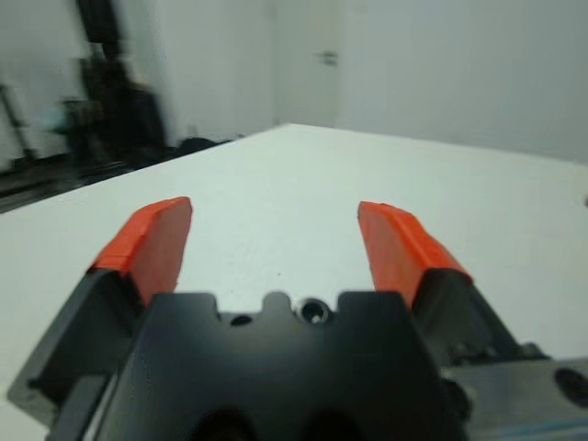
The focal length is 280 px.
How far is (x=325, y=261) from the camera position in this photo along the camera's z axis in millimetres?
321

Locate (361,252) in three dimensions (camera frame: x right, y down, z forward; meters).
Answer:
(0.103, 0.026, 0.335)

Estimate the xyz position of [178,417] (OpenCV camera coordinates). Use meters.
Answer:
(-0.015, 0.028, 0.042)

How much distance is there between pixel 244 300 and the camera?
0.889 feet

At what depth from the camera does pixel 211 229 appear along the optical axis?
0.391 m

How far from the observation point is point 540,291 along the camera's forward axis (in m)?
0.272

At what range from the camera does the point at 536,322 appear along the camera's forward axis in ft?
0.792

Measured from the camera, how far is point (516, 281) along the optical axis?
0.940ft

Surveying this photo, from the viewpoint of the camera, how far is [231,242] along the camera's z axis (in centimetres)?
36.3

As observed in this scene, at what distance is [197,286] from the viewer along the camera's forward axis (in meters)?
0.290

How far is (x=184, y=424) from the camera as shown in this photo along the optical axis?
0.138 ft

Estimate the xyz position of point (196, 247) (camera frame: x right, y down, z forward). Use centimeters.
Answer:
(-10.2, 2.1, 35.2)
